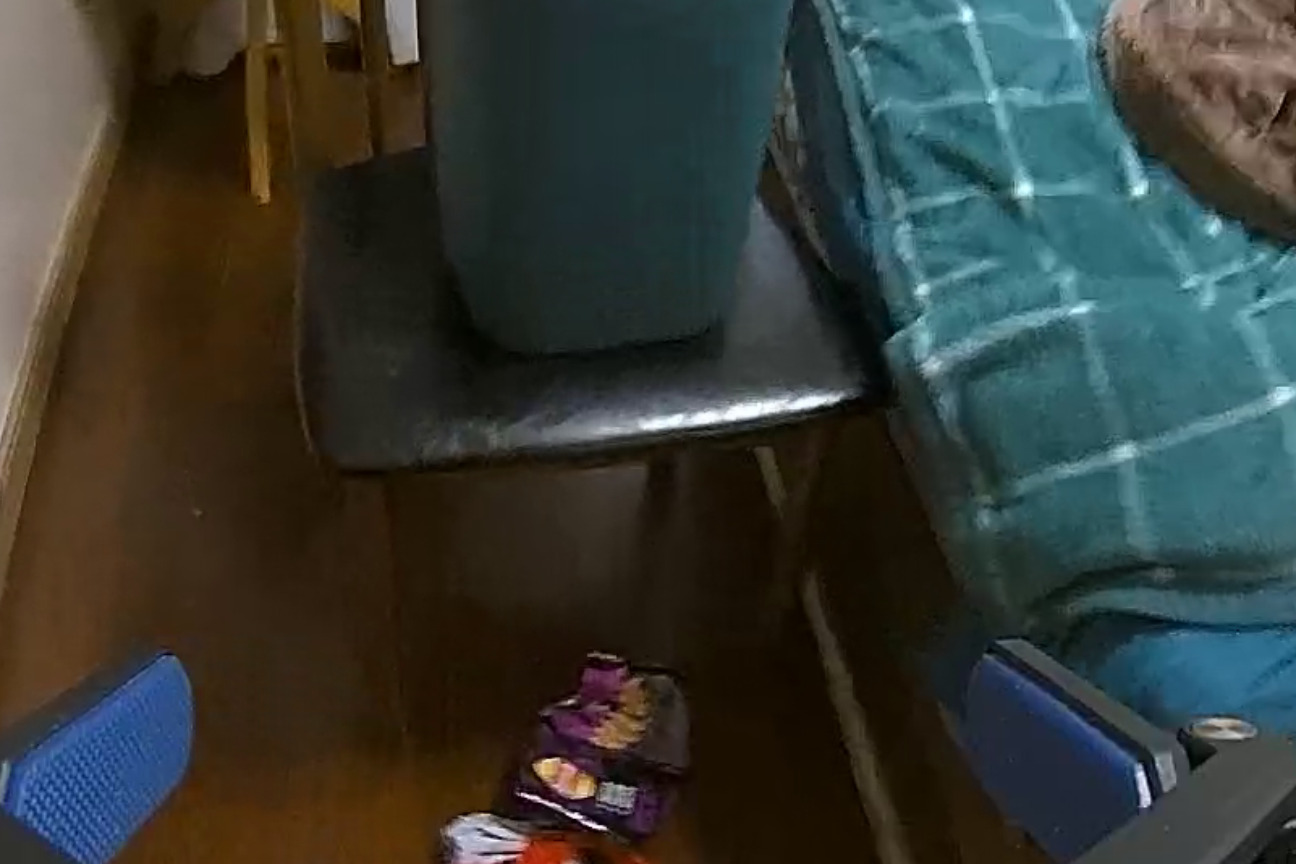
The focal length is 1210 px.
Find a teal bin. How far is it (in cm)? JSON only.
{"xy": [607, 15], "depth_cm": 65.1}
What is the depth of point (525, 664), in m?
1.16
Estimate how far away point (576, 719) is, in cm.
105.9
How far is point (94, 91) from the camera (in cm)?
162.6
